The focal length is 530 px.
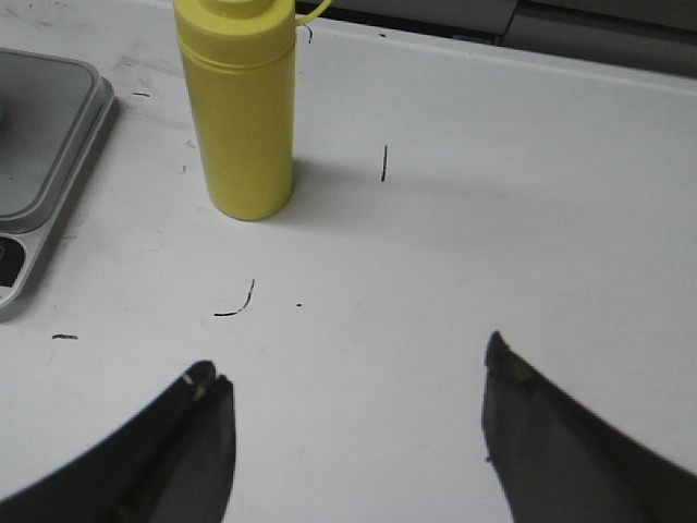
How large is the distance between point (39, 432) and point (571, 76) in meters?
0.515

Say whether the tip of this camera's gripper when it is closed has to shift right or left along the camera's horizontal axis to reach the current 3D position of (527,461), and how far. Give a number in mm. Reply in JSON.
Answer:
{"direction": "right", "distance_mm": 28}

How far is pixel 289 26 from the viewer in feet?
0.888

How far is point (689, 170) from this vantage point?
0.470m

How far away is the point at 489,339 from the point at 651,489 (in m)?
0.312

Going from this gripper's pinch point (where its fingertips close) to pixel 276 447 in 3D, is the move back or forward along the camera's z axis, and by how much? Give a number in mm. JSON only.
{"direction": "forward", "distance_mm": 203}

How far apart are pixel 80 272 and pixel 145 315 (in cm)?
5.5

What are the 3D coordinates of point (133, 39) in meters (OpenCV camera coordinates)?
(-0.186, -0.183, 0.475)

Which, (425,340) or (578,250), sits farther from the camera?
(578,250)

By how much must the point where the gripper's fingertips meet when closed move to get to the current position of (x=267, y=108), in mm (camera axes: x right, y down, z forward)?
(-47, -111, 185)

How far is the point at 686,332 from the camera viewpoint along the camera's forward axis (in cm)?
38.8

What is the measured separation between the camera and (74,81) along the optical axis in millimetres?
395

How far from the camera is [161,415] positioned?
8.7cm

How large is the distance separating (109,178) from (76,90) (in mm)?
65

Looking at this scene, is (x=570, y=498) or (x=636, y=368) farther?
(x=636, y=368)

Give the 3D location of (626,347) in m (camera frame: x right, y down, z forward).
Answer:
(0.196, 0.068, 0.377)

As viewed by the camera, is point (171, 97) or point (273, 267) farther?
point (171, 97)

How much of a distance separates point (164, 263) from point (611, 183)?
14.27 inches

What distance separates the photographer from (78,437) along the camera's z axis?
12.24 inches

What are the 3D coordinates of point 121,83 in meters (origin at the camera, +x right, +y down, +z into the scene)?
(-0.185, -0.137, 0.448)

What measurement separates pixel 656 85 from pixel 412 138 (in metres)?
0.258

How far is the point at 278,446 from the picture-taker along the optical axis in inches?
12.61

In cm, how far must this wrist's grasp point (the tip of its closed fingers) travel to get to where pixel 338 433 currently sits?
22.6

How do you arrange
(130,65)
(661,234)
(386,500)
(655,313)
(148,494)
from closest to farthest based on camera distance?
(148,494) → (386,500) → (655,313) → (661,234) → (130,65)

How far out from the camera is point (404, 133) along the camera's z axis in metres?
0.456

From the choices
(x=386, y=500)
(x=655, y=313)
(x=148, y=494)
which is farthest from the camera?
(x=655, y=313)

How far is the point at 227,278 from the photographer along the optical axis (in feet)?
1.218
